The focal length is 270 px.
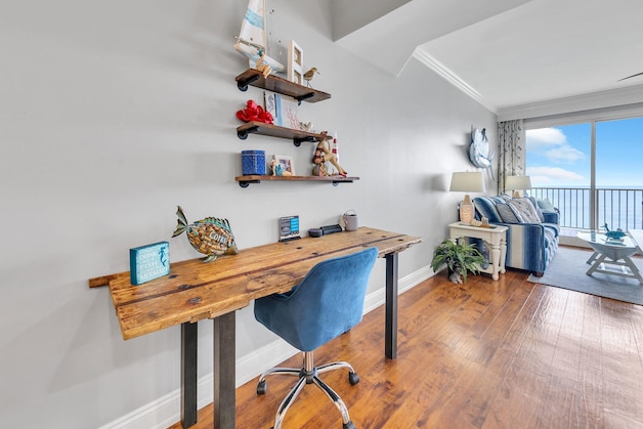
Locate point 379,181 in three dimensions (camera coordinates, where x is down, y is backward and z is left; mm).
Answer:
(-299, -2445, -526)

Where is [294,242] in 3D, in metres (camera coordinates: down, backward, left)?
(0.18, -1.71, 0.17)

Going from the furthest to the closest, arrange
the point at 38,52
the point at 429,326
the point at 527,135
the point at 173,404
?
the point at 527,135 > the point at 429,326 > the point at 173,404 > the point at 38,52

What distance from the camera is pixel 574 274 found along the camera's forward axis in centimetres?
321

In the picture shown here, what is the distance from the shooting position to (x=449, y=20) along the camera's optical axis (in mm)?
1784

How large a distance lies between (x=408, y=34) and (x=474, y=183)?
6.14 feet

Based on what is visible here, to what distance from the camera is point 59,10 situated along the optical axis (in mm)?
1000

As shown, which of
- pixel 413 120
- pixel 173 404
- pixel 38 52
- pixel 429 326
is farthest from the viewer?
pixel 413 120

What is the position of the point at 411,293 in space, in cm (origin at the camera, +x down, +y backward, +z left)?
(81, -277, -92)

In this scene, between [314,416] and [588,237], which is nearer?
[314,416]

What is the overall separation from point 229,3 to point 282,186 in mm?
1016

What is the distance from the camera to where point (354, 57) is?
2.19 metres

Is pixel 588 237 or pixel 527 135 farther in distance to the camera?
pixel 527 135

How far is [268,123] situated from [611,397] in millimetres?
2321

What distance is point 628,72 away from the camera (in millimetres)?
3427

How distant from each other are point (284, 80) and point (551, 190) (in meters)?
6.37

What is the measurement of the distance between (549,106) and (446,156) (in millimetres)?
2856

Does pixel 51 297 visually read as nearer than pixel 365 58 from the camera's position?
Yes

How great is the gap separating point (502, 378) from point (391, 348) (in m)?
0.63

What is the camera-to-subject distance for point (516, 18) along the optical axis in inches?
90.0

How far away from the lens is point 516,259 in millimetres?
3302

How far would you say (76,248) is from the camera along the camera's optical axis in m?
1.05

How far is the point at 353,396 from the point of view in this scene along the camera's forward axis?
1433 millimetres
